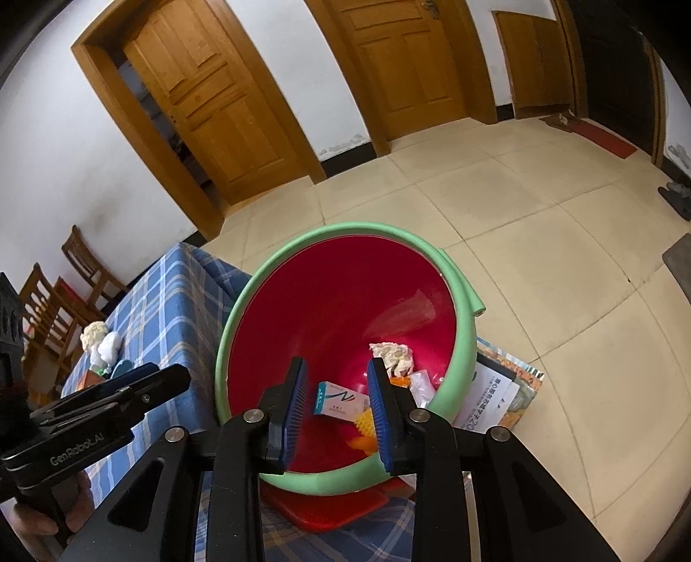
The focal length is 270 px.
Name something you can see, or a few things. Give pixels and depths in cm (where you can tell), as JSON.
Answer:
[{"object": "yellow foam net", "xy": [363, 418]}, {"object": "small white-teal box", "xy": [338, 400], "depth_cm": 36.0}, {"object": "crumpled white tissue", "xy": [395, 355], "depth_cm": 38.9}, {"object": "printed paper", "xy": [497, 398], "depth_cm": 31.4}]

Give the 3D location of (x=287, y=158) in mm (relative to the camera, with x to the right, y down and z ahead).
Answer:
(-363, -954, 1669)

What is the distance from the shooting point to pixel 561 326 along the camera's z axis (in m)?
0.55

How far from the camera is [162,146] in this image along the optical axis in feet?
4.30

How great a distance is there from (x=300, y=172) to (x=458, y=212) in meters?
1.21

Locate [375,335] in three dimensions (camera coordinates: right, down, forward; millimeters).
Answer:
(55, 62, 407)

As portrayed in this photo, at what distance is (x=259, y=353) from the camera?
0.981 ft

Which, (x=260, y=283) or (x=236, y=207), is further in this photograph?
(x=236, y=207)

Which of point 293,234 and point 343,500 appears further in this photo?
point 293,234

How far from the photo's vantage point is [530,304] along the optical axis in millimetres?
633

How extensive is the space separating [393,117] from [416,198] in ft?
2.88

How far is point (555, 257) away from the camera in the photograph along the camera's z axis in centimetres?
67.7

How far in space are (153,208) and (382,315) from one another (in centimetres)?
189.9

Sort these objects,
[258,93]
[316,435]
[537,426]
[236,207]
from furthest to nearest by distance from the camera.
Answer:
1. [236,207]
2. [258,93]
3. [537,426]
4. [316,435]

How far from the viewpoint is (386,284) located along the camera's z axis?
1.002 feet

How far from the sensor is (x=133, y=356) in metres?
0.26

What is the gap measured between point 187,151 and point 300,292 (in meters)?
2.25

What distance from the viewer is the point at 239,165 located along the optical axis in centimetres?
173.7
